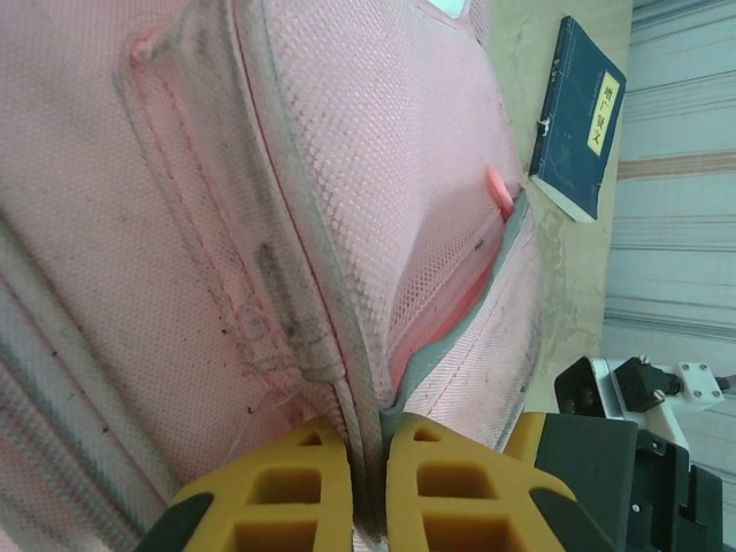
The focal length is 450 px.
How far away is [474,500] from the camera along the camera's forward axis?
61 mm

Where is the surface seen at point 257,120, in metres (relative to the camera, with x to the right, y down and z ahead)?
(-0.019, -0.027, 0.080)

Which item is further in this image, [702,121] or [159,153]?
[702,121]

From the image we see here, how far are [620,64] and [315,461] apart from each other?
0.711 m

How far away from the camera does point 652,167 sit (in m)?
0.641

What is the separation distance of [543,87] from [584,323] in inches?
11.79

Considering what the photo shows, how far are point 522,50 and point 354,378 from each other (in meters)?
0.437

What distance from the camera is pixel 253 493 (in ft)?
0.215

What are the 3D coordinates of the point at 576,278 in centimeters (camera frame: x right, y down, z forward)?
(26.2, 0.7, 54.7)

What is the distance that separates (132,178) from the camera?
3.70 inches

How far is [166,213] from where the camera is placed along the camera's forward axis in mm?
95

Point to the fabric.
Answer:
[230, 173]

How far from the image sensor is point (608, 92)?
0.517m

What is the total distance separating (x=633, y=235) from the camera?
0.655m

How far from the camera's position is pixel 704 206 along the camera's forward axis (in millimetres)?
595

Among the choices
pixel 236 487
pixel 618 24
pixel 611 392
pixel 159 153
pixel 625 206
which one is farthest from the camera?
pixel 625 206

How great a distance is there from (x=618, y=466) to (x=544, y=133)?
0.372 meters

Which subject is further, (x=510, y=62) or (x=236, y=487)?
(x=510, y=62)
